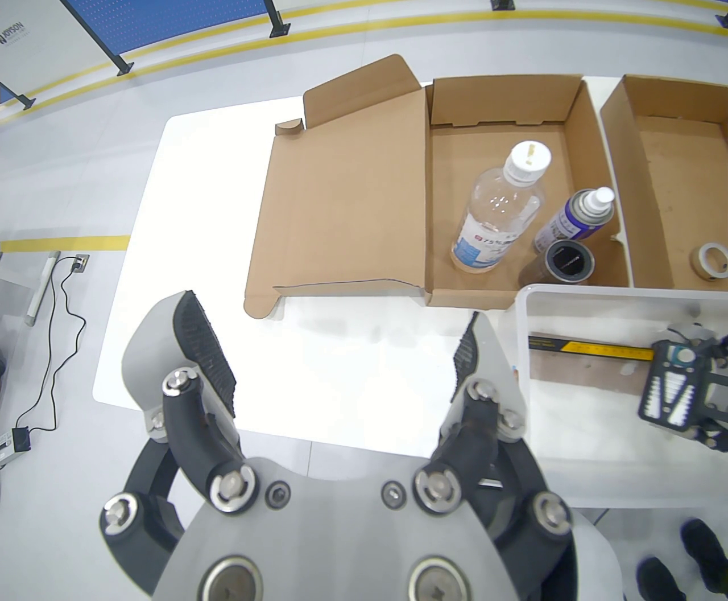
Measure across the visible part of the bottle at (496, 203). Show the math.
Real size: about 6.3 cm
Opposite edges: (471, 193), (533, 219)
Size in pixels = sqrt((533 - 471)^2 + (219 - 193)^2) = 67 px
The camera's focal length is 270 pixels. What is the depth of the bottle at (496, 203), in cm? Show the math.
Depth = focal length * real size / size in pixels = 270 * 6.3 / 67 = 25.4 cm
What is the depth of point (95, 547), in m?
1.107
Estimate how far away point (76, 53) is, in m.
2.264
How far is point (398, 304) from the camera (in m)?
0.383
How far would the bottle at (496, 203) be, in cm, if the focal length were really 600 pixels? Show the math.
Depth = focal length * real size / size in pixels = 600 * 6.3 / 67 = 56.4 cm
